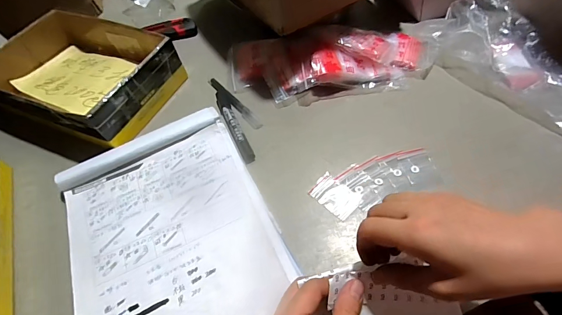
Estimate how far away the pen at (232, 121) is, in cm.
50.5
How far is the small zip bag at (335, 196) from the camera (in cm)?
40.6
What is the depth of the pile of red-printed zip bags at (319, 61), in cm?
51.7
